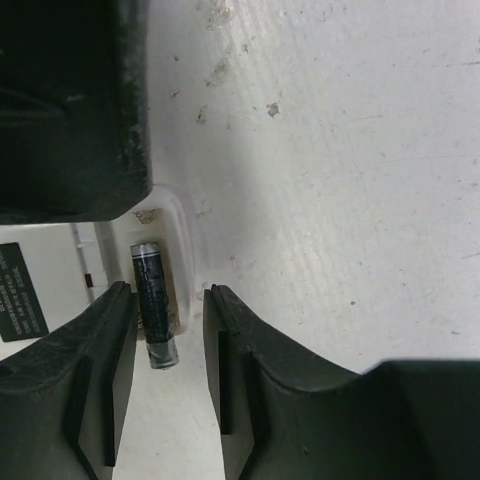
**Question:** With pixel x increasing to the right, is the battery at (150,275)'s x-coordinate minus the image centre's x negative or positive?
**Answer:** negative

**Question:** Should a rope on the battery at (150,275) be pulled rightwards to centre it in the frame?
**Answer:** yes

